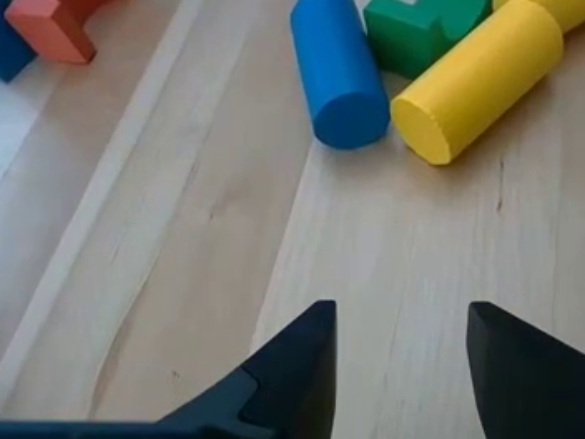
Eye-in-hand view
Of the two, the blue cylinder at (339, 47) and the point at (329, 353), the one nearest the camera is the point at (329, 353).
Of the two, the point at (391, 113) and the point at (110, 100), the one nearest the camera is the point at (391, 113).
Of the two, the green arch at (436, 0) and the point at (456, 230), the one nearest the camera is the point at (456, 230).
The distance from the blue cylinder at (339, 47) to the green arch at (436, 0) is forty-six millimetres.
